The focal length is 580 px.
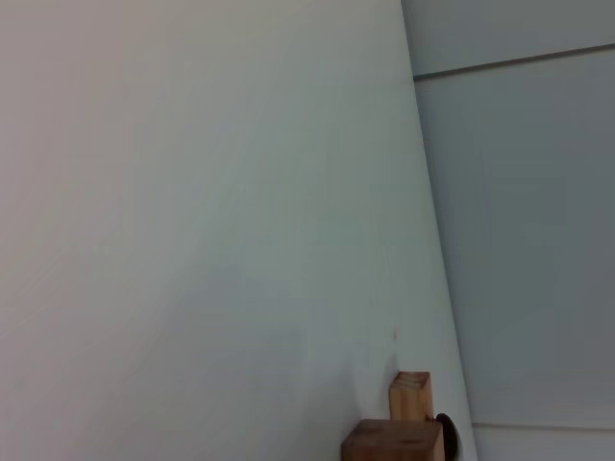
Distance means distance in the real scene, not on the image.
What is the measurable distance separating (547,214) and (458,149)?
0.089 m

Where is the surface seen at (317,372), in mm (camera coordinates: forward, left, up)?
(183, -5, -44)

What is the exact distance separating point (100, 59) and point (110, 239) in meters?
0.030

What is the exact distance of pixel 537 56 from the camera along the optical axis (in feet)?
1.352

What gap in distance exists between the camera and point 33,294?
7.9 cm

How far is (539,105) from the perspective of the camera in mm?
429

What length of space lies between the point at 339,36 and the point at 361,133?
45 millimetres

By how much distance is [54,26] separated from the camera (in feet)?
0.286

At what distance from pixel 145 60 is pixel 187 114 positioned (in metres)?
0.016

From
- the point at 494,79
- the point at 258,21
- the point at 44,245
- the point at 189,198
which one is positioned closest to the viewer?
the point at 44,245

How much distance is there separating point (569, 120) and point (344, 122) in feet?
0.851

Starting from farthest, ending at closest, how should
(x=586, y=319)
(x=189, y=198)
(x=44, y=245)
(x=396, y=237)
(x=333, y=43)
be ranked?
(x=586, y=319) > (x=396, y=237) > (x=333, y=43) > (x=189, y=198) > (x=44, y=245)

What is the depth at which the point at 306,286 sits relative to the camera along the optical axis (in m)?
0.180

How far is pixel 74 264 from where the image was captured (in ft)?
0.285

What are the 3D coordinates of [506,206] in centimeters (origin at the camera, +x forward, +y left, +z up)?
(48.0, -16.8, 2.2)

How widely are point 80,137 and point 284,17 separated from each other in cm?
11.0

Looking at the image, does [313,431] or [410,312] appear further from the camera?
[410,312]

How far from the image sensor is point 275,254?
0.159m

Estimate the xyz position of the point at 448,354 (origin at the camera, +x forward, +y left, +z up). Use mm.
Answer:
(500, -125, -104)

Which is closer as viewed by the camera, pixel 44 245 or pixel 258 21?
pixel 44 245

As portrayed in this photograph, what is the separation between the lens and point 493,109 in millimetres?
441

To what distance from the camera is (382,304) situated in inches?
10.95

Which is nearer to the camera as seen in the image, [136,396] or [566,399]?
[136,396]
